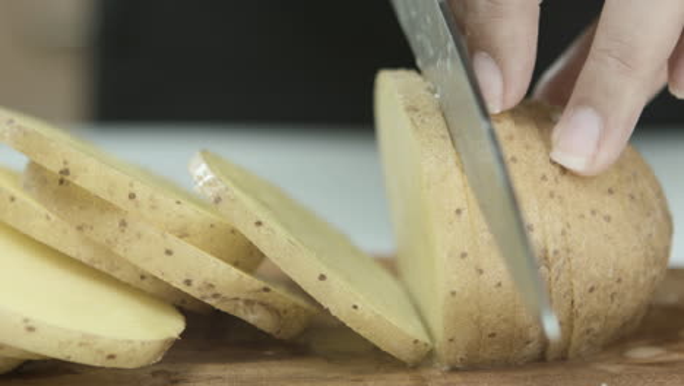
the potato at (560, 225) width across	2.5 inches
